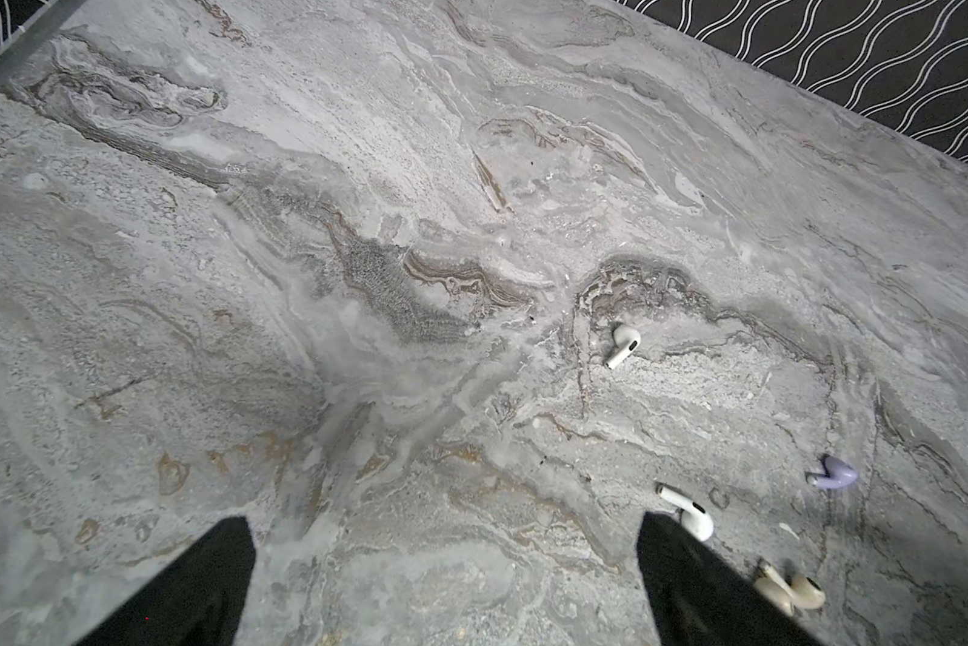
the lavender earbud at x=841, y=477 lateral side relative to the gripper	right
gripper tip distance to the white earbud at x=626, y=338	21.5cm
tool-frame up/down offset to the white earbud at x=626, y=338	down 5.0cm
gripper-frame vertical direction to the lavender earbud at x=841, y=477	down
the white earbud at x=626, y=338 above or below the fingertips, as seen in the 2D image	above
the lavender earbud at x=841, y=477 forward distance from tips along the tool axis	13.0cm
